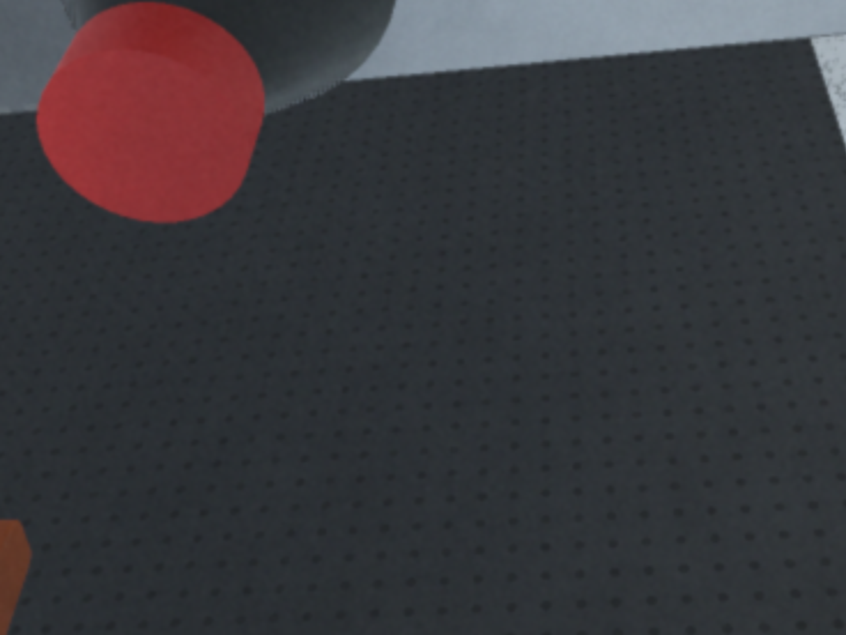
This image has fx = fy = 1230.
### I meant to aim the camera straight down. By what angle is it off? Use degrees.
44

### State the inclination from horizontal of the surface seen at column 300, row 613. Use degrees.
90

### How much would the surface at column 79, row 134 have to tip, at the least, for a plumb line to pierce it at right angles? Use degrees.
0

